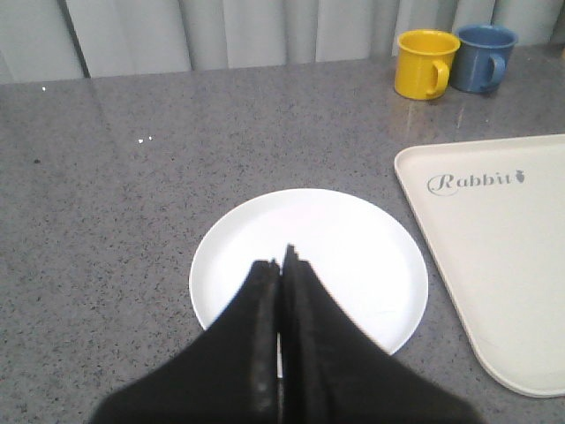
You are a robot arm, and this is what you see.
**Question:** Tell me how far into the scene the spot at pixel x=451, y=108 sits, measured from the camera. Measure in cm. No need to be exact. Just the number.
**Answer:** 55

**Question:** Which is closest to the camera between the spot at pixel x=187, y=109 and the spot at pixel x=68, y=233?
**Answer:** spot at pixel x=68, y=233

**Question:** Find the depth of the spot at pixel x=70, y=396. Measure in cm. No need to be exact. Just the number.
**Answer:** 29

